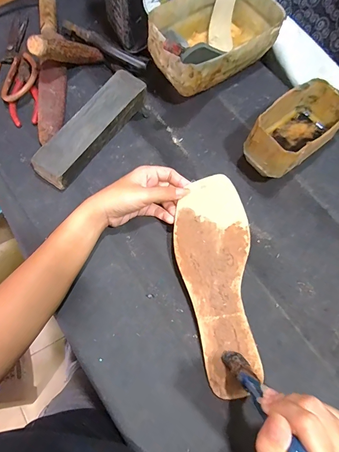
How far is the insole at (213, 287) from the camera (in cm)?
36.8
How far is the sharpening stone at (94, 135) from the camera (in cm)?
44.8
